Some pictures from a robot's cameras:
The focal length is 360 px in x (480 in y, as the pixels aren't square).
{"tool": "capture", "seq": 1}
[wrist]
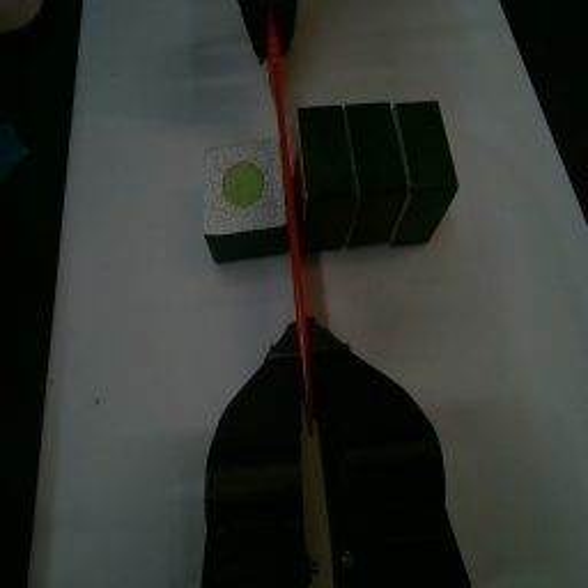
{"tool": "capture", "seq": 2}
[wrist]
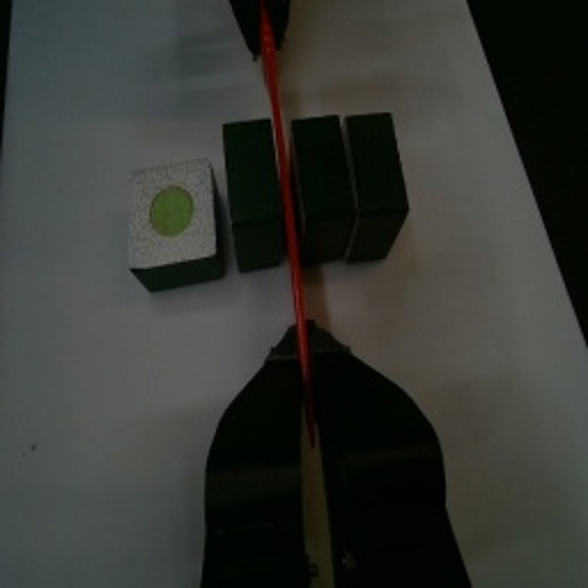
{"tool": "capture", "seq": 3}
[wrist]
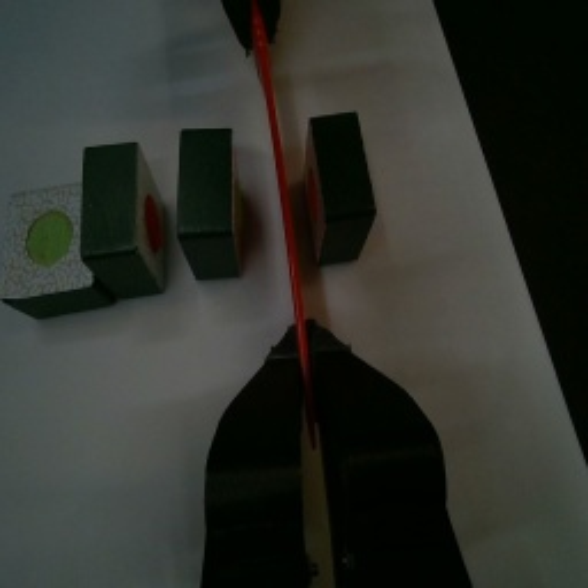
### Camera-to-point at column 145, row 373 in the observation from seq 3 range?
That's 14.1 cm.

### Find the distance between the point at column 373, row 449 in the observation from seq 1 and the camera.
Estimated at 7.5 cm.

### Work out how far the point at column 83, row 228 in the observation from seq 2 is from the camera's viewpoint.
Roughly 15.5 cm from the viewpoint.

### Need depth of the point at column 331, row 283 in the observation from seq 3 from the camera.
Its depth is about 15.2 cm.

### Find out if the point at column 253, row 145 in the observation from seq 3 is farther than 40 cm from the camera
nope

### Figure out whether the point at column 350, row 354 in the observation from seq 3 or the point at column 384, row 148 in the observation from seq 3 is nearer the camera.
Should be the point at column 350, row 354 in the observation from seq 3.

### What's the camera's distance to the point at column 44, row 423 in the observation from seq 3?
It's roughly 13.6 cm from the lens.

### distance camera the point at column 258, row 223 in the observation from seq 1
I'd estimate 14.5 cm.

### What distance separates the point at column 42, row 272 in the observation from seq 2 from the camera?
Its depth is about 15.0 cm.

